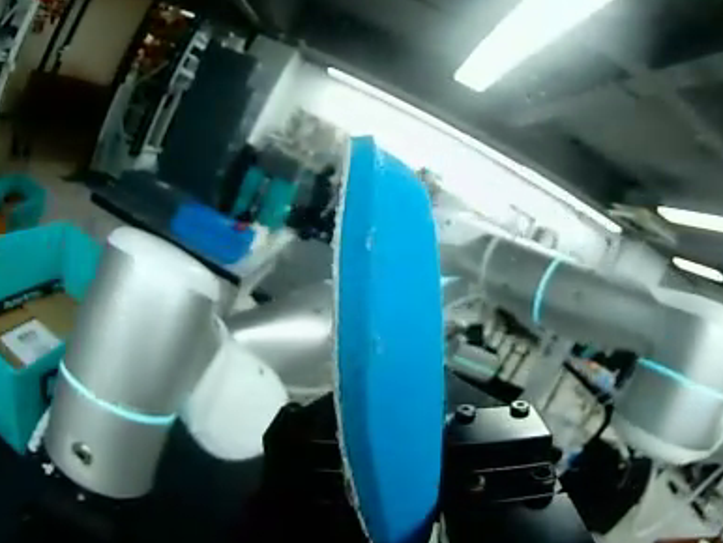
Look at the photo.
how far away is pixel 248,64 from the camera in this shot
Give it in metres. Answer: From the look of it, pixel 248,64 is 1.72m from the camera.
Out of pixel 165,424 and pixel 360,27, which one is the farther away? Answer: Between pixel 165,424 and pixel 360,27, the one lying at greater depth is pixel 360,27.
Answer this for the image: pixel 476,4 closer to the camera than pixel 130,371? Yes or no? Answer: No.
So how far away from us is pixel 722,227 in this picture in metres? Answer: From where the picture was taken, pixel 722,227 is about 2.85m away.
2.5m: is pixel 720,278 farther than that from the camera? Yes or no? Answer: Yes.
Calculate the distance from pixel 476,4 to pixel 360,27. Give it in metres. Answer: The actual distance between pixel 476,4 and pixel 360,27 is close to 1.94m.
